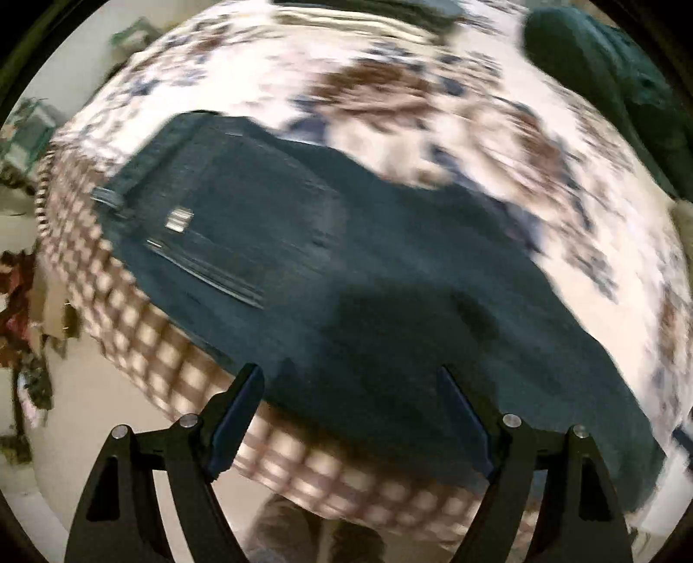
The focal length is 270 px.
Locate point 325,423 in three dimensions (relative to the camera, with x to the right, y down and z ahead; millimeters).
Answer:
(-15, 87, 159)

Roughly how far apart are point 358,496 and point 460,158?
0.313 metres

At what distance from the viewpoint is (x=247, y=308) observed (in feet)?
0.529

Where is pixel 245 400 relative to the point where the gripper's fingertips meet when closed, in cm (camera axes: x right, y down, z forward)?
(-3.9, 0.6, -4.2)

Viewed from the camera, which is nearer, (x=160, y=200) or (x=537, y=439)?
(x=537, y=439)

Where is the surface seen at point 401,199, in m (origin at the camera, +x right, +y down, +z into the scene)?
(0.040, -0.068, 0.182)

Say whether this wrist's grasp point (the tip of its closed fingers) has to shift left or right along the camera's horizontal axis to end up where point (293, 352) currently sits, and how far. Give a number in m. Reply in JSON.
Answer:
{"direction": "left", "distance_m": 0.033}

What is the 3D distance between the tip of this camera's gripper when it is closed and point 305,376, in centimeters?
4.2

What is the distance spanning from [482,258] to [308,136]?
0.626 feet

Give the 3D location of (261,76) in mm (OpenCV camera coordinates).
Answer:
(-110, -279, 240)

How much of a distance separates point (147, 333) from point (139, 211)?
0.343 ft

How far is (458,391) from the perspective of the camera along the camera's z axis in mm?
87

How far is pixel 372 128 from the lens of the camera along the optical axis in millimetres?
223

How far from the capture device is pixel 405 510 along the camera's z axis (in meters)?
0.152

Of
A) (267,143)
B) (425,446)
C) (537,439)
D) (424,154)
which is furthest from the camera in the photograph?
(424,154)

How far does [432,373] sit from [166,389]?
0.211 m

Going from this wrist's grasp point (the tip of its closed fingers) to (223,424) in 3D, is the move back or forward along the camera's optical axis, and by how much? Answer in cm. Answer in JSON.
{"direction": "back", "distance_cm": 6.1}

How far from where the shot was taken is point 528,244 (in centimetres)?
20.0

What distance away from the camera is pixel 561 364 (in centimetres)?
15.9

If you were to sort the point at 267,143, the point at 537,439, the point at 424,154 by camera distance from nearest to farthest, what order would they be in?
1. the point at 537,439
2. the point at 267,143
3. the point at 424,154

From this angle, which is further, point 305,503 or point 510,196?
point 510,196

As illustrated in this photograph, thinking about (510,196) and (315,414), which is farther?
(510,196)

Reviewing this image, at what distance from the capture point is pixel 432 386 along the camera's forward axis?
0.517 ft

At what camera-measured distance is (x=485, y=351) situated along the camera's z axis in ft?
0.537

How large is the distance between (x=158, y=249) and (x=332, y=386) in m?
0.163

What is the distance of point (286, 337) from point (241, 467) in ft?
0.400

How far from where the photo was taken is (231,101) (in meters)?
0.229
